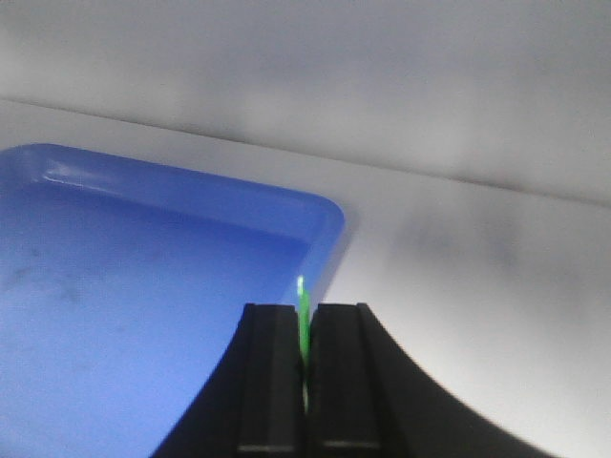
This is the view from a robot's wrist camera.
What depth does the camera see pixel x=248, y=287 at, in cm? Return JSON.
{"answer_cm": 32.3}
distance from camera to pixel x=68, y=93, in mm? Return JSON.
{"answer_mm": 611}
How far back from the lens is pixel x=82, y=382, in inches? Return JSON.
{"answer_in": 10.2}
